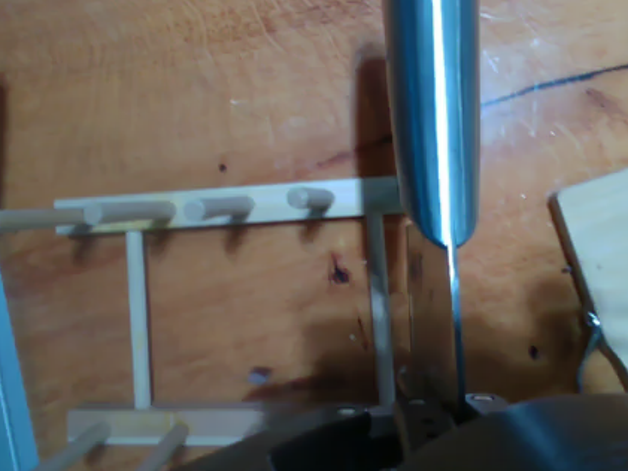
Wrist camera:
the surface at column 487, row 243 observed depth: 34 cm
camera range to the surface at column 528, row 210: 34 cm
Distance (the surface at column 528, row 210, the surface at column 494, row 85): 6 cm
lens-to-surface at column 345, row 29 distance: 35 cm
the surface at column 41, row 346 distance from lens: 37 cm
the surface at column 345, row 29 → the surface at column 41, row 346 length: 24 cm
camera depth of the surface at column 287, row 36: 35 cm
